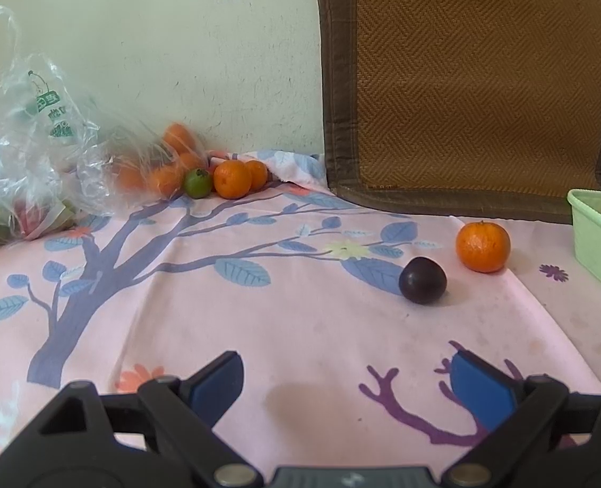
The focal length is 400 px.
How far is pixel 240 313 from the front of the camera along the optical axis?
0.711ft

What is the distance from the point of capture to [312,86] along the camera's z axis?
40.9cm

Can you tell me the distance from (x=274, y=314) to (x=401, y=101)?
29.1 cm

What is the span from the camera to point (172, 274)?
9.69 inches

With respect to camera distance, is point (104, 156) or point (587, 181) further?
point (587, 181)

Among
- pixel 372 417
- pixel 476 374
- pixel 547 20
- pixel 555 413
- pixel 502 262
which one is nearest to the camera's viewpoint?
pixel 555 413

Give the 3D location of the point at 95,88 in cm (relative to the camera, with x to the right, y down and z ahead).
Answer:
(-24.9, -18.5, 40.1)

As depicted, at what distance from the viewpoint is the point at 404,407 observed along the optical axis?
15.9 cm

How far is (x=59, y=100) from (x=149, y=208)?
0.479ft

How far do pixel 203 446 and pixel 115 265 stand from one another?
0.221 m

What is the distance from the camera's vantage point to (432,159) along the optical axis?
0.426m

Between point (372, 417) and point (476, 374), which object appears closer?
point (476, 374)

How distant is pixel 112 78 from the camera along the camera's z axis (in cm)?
39.6

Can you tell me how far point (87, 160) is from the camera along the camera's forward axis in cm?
30.0

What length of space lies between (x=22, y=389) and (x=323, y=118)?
374mm

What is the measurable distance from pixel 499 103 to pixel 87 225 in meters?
0.436

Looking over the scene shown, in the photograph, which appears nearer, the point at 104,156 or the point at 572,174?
the point at 104,156

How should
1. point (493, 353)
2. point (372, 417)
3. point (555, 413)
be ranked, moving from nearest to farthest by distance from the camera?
1. point (555, 413)
2. point (372, 417)
3. point (493, 353)

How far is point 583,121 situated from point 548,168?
0.262 ft

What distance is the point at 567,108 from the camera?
37.4 cm

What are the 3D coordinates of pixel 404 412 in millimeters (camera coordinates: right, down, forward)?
(44, 74, 157)

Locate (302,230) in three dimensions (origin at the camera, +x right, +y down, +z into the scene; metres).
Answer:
(0.002, -0.011, 0.313)

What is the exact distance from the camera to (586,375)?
160 millimetres
